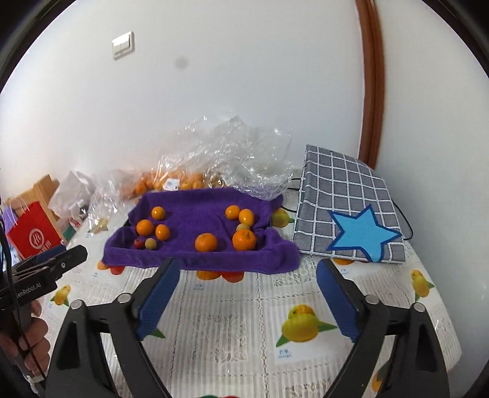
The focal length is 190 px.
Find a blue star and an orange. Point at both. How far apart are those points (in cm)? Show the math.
Blue star: at (362, 232), depth: about 32.1 cm
Orange: at (206, 242), depth: about 32.4 cm
Offset in the image plane: about 29.9 cm
Depth offset = 32.4 - 32.1 = 0.3 cm
Straight-line distance = sqrt(offset in the image plane^2 + depth offset^2) = sqrt(29.9^2 + 0.3^2) = 29.9 cm
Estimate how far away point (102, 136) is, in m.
0.52
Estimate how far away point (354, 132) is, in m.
0.55
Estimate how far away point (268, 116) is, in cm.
53.2
